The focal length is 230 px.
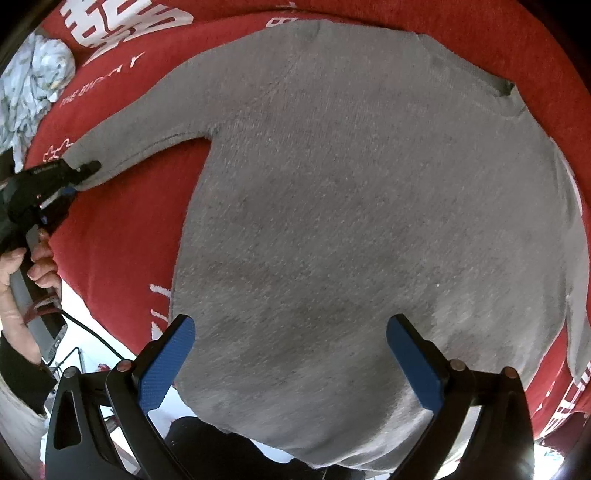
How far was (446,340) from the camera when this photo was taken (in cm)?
11.9

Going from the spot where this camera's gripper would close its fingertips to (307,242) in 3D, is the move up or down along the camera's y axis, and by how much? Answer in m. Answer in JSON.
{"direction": "up", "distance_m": 0.042}

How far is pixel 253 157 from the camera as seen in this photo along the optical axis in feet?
0.465

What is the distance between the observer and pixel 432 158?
129 millimetres

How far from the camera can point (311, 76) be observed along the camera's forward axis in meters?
0.140

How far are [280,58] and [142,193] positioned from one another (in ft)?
0.546

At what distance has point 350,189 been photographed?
0.133 m

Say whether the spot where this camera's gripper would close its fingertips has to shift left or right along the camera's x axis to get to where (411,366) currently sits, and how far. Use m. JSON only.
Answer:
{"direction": "right", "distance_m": 0.050}

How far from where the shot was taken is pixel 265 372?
134 millimetres

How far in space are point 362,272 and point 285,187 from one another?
0.071 m

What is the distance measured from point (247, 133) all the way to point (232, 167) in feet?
0.091

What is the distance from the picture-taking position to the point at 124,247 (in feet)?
0.519

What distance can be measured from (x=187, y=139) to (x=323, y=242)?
0.130 meters

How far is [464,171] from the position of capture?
0.412 feet

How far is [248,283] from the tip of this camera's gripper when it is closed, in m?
0.034

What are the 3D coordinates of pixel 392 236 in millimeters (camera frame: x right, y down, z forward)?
(62, -9, 129)

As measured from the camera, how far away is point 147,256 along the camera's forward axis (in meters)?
0.155

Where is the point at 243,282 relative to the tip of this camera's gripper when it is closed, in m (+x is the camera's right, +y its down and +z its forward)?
(-0.030, -0.017, 0.010)

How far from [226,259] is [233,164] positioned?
0.064 meters

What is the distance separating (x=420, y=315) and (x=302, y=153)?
0.129 m

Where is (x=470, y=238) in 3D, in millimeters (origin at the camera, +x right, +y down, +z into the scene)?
(127, -9, 124)

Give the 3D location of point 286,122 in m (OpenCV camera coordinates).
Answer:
(-0.003, -0.090, 0.141)
